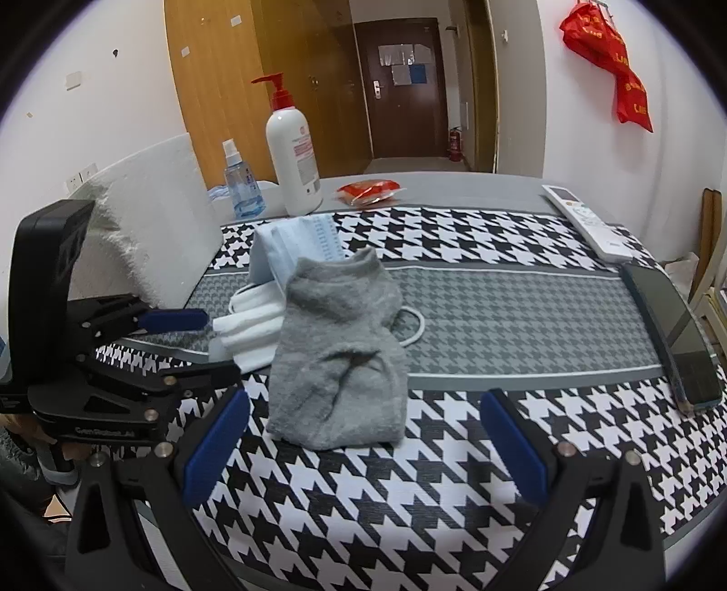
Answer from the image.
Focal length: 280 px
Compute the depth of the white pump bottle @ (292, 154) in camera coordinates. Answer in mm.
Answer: It's roughly 291 mm from the lens.
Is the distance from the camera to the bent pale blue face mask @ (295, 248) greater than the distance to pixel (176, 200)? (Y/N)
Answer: N.
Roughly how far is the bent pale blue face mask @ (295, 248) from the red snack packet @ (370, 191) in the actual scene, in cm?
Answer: About 19.8 cm apart.
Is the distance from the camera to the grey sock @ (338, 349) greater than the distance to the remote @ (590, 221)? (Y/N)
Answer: N.
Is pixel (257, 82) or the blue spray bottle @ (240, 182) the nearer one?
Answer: Pretty sure it's pixel (257, 82).
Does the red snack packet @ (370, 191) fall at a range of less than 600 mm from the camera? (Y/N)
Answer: Y.
